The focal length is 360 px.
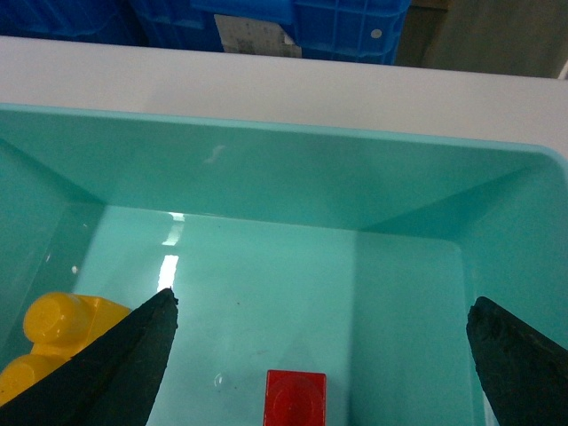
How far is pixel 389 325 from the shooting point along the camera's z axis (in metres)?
0.22

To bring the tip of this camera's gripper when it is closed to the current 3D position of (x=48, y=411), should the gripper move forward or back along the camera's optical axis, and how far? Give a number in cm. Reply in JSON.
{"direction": "back", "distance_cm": 4.2}

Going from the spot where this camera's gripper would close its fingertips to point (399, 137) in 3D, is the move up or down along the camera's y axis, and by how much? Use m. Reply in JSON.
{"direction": "up", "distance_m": 0.063}

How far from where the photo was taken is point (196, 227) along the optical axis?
0.845 feet

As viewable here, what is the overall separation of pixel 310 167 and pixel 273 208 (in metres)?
0.06

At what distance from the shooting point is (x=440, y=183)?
0.19 m

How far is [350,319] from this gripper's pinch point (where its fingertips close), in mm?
134

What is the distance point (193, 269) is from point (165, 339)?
0.16 metres

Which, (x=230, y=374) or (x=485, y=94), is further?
(x=485, y=94)

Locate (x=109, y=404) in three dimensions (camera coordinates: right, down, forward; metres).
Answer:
(-0.035, 0.035, 0.069)

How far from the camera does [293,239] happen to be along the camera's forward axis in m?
0.25

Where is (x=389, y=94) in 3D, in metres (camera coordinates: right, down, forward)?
(0.084, -0.111, 0.303)

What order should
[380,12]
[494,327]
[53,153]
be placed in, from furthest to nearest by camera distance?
[380,12]
[53,153]
[494,327]

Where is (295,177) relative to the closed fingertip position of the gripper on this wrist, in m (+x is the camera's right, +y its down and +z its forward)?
(-0.006, -0.049, 0.099)

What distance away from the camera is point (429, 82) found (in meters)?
0.30

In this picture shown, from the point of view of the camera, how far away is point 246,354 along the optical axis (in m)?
0.22

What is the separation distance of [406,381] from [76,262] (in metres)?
0.23

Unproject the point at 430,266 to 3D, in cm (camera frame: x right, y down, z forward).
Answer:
(9.3, 2.9, 23.6)

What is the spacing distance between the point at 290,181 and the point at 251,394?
12.9 cm

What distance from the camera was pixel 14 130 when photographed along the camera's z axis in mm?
197

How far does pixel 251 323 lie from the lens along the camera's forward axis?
229 millimetres

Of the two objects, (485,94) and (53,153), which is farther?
(485,94)

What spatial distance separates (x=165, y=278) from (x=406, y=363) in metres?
0.17

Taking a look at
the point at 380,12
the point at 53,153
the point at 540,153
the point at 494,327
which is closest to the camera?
the point at 494,327

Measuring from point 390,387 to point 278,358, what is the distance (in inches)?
2.72

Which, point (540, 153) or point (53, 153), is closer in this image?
point (540, 153)

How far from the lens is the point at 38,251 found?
242 mm
